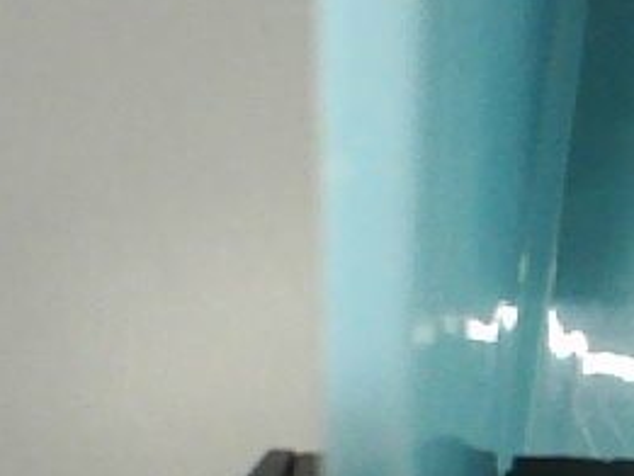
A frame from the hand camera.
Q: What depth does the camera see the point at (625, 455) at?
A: 20.1 cm
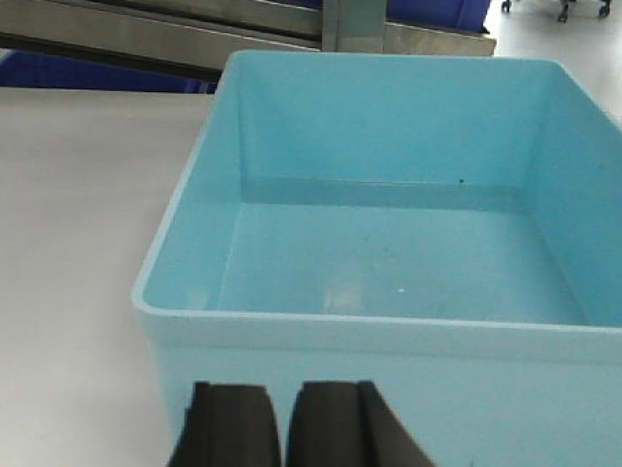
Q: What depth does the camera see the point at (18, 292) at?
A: 40.6 cm
